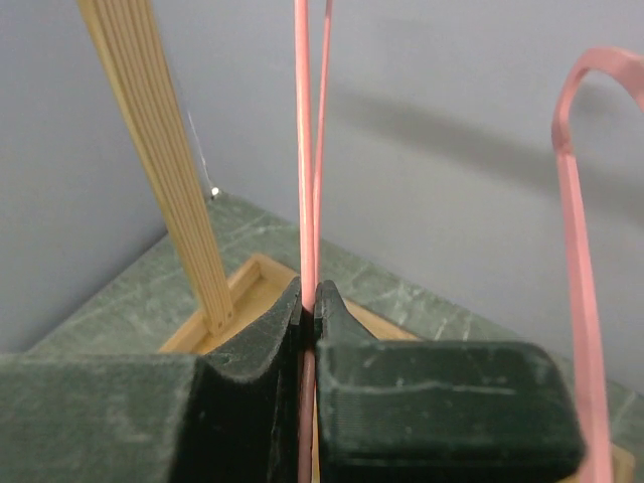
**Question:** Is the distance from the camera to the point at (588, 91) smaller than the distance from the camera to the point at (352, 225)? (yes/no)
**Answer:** Yes

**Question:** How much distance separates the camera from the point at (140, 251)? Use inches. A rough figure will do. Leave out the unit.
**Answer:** 29

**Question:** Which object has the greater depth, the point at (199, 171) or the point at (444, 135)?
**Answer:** point at (199, 171)

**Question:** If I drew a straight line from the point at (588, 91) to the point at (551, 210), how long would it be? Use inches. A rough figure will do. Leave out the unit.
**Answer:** 6

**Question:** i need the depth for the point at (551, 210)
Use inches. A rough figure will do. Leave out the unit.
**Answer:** 18

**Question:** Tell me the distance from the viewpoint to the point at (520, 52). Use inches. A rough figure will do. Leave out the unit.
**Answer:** 15

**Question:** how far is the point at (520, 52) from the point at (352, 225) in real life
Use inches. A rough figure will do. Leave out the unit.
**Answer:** 14

